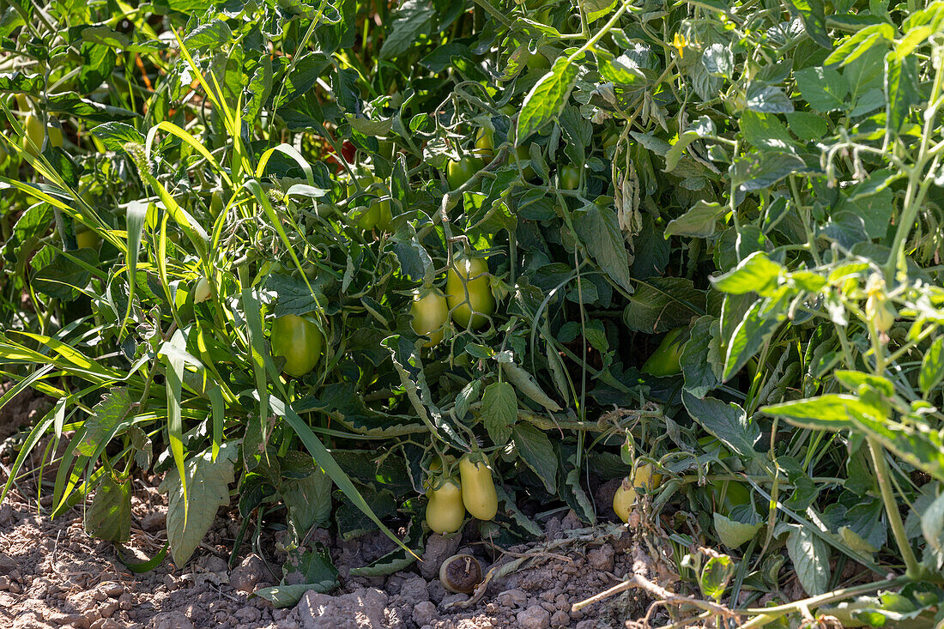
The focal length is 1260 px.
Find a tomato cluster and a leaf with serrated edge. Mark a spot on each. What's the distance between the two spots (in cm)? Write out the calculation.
Tomato cluster: pixel (461, 495), depth ~ 120.8 cm
Leaf with serrated edge: pixel (200, 498), depth ~ 114.8 cm
Gap in the image plane ~ 23.7 cm
Depth gap = 120.8 - 114.8 = 6.0 cm
Distance = sqrt(gap in the image plane**2 + depth gap**2) = sqrt(23.7**2 + 6.0**2) = 24.4 cm
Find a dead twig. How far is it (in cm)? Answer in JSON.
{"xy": [656, 595], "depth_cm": 103.3}
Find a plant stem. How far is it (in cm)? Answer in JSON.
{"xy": [893, 508], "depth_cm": 95.9}
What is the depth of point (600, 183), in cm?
125.9
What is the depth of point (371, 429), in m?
1.218
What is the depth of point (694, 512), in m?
1.165
